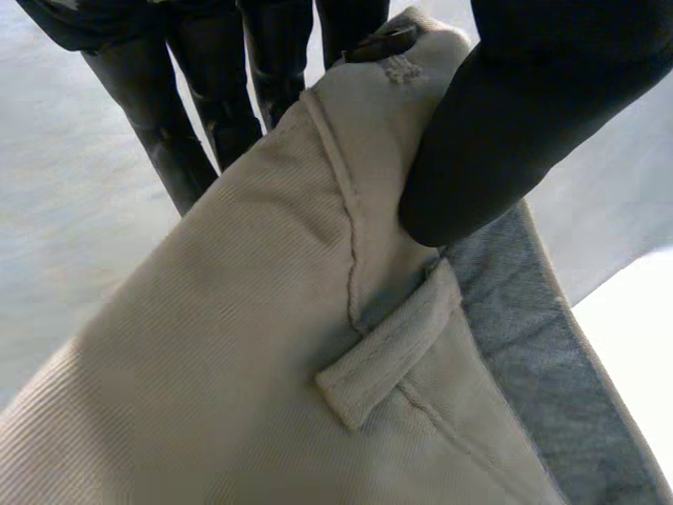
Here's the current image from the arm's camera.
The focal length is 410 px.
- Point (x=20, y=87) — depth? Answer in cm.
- Roughly 55.4cm.
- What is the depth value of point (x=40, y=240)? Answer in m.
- Approximately 0.534m.
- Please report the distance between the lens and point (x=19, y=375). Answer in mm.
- 503mm, roughly.
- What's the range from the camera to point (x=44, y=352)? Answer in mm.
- Point (x=44, y=352) sits about 515mm away.
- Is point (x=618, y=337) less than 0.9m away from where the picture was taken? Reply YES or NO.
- YES
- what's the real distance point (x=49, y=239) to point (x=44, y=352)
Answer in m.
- approx 0.146m
